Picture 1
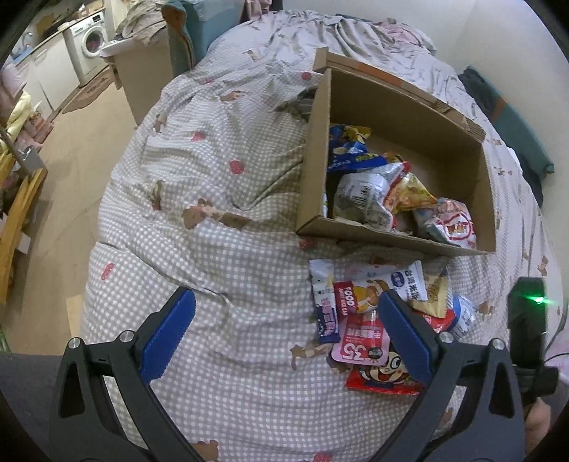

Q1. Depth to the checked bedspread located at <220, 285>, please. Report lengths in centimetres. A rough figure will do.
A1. approx. 20 cm

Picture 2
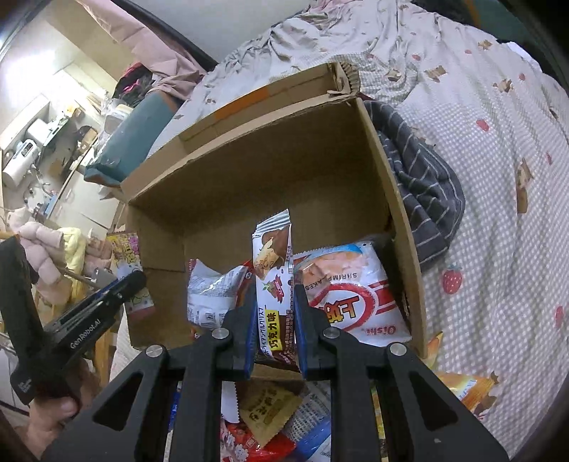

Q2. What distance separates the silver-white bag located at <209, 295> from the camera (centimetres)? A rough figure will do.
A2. approx. 20 cm

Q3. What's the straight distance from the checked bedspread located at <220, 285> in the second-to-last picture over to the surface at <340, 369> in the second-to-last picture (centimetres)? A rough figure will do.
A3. approx. 15 cm

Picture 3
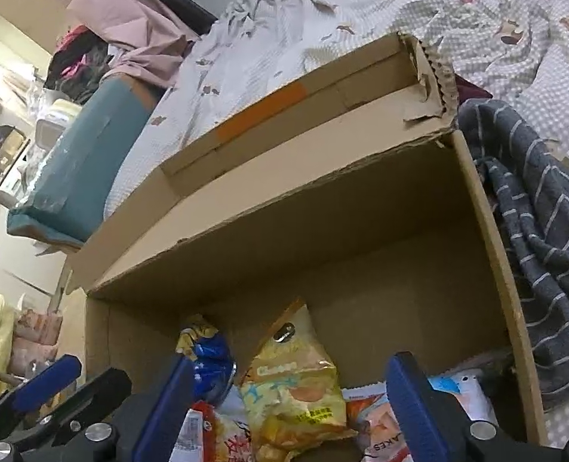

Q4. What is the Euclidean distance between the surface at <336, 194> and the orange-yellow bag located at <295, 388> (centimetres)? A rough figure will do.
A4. approx. 11 cm

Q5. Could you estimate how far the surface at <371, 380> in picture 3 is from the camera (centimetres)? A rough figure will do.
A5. approx. 22 cm

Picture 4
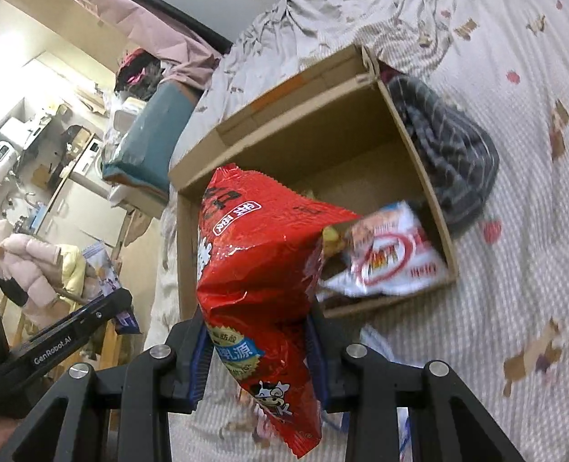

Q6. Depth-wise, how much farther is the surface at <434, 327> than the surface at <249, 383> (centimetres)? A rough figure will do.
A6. approx. 11 cm

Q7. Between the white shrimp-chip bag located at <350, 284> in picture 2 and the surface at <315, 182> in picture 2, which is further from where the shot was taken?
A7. the surface at <315, 182> in picture 2

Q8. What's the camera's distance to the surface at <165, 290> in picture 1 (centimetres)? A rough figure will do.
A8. approx. 19 cm

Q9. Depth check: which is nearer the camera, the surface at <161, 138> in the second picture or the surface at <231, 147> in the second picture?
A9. the surface at <231, 147> in the second picture

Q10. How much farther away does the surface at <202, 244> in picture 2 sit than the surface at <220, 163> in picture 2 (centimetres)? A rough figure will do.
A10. approx. 10 cm

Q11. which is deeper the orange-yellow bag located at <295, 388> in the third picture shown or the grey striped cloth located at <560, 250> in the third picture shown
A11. the orange-yellow bag

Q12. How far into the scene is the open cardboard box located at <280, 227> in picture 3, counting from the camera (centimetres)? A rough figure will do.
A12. approx. 20 cm

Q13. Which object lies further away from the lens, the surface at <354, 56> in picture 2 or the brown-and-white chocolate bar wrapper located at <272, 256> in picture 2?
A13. the surface at <354, 56> in picture 2

